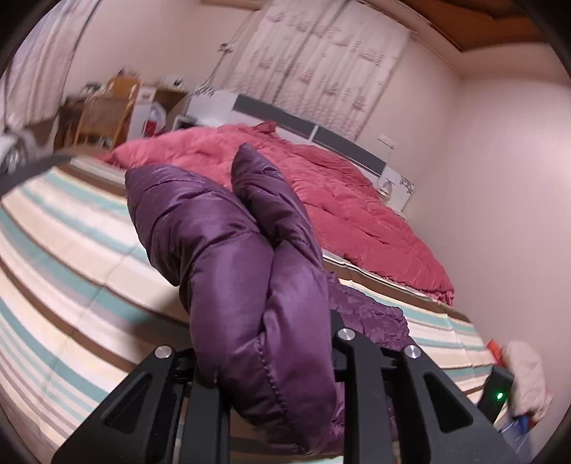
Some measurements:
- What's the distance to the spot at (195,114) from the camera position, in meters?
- 2.031 m.
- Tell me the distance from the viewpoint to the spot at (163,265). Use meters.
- 0.094 m.
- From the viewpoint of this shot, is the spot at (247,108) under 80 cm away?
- No.
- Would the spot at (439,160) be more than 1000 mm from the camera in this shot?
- Yes.
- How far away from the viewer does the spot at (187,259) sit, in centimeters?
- 8.0 cm.
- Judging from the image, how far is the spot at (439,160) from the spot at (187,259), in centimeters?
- 286.3 cm.
